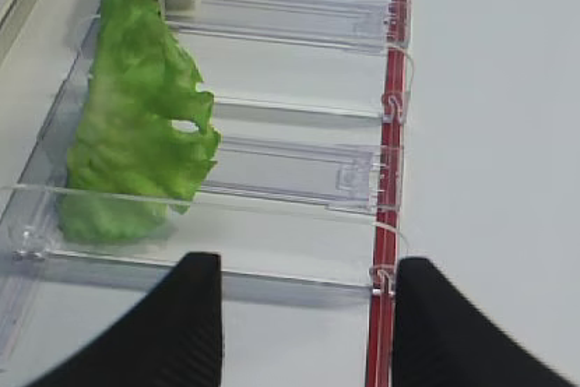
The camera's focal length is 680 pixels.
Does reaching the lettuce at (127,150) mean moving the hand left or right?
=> left
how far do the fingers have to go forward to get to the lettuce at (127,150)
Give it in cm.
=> about 17.8 cm
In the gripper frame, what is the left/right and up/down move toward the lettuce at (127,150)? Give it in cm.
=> 8.2 cm to the left, 4.4 cm down
